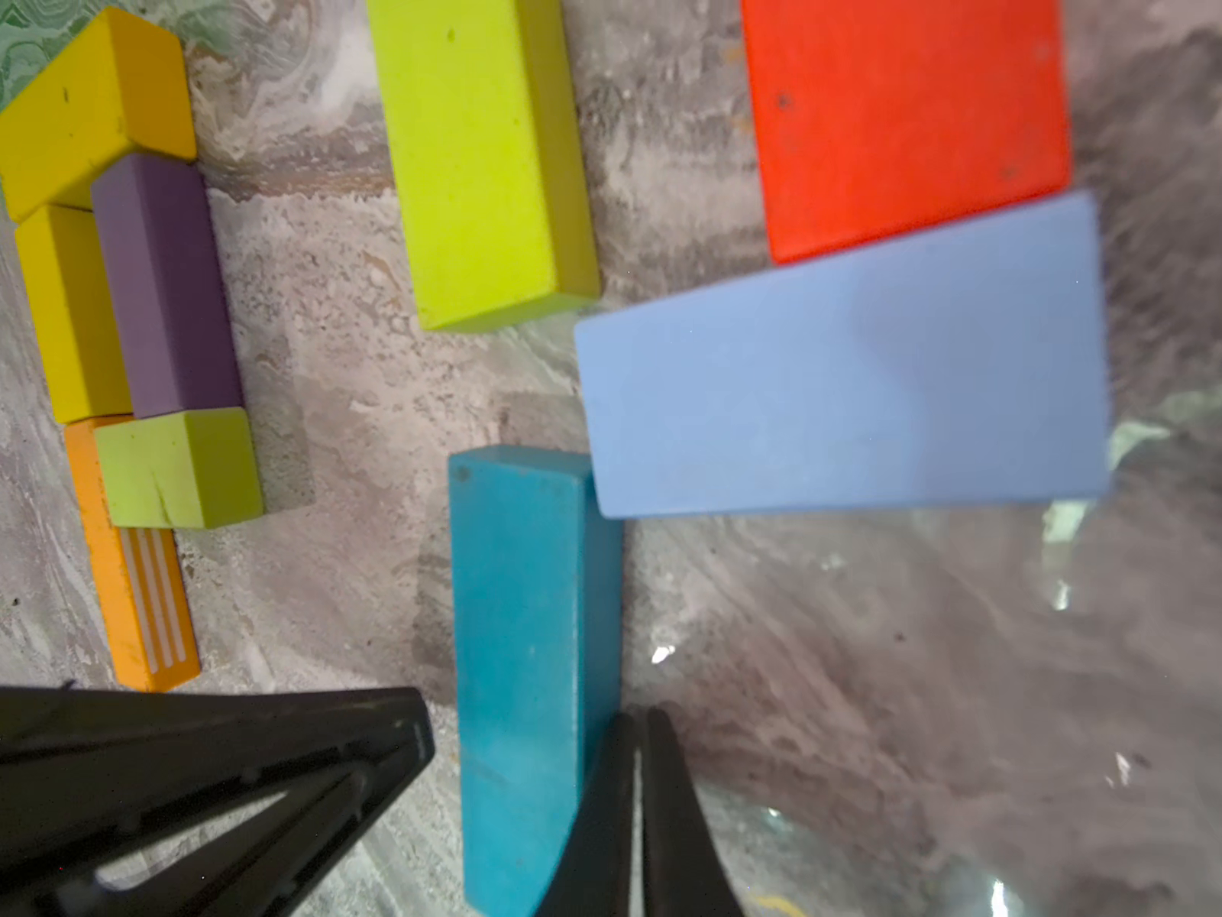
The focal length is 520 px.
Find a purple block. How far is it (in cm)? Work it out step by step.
Location: (151, 208)
Edges: (111, 294), (220, 274)
Size in pixels = √((220 − 111)² + (294 − 274)²) = 111 px
Actual size ≈ 3.0 cm
Depth = focal length × actual size / size in pixels = 520 × 3.0 / 111 = 14.1 cm
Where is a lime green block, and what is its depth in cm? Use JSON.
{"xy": [472, 59], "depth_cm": 7.8}
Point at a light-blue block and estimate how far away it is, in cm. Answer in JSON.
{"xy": [894, 374], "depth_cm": 5.8}
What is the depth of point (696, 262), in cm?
8.2
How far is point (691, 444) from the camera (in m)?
0.070
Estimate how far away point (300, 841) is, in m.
0.100
